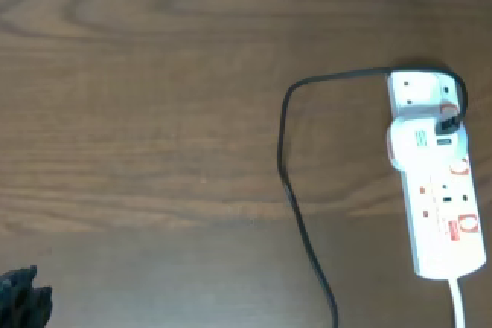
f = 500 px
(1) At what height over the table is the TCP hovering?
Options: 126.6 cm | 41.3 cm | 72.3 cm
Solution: 41.3 cm
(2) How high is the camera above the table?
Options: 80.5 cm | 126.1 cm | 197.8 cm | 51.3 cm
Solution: 51.3 cm
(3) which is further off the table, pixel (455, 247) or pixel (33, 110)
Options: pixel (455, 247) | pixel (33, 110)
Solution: pixel (455, 247)
